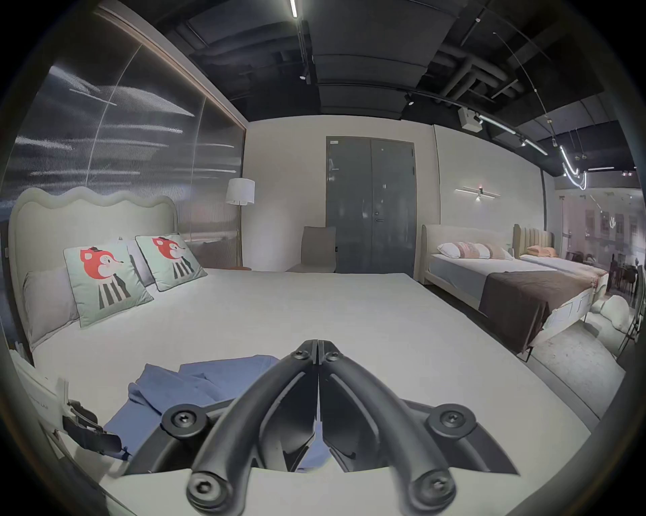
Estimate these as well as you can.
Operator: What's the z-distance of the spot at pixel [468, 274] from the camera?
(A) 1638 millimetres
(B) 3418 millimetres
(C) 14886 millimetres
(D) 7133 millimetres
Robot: A
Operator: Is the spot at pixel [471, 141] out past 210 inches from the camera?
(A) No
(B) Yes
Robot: A
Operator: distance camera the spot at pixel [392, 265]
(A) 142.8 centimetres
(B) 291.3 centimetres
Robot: B
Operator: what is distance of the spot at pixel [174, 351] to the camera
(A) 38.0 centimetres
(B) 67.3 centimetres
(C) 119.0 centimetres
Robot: A
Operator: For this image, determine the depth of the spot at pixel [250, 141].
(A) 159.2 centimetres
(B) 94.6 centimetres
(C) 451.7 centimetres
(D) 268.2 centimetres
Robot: D
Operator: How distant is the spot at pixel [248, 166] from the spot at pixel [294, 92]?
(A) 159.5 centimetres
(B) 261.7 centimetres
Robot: A
